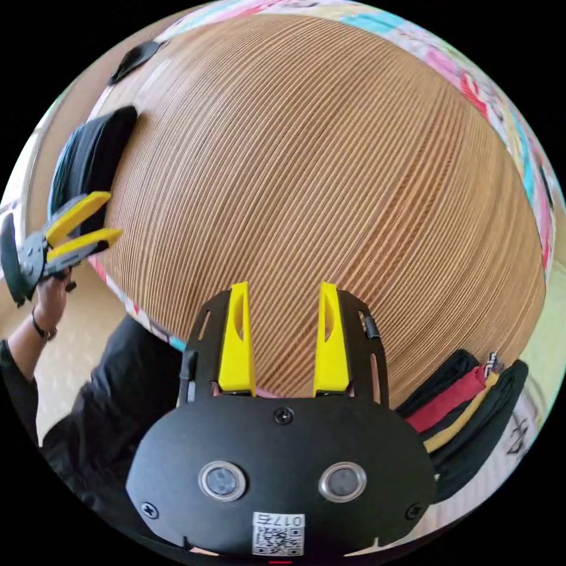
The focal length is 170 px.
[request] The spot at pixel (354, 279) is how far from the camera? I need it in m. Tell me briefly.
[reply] It's 0.168 m away.
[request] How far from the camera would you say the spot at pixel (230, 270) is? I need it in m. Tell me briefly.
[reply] I'd say 0.177 m.
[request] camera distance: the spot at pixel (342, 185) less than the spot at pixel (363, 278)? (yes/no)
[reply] yes
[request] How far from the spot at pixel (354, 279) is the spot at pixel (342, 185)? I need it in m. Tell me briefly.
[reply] Best guess: 0.097 m.
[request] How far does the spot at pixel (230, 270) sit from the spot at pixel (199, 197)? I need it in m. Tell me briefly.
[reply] approx 0.090 m
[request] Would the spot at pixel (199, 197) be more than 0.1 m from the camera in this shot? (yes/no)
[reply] yes
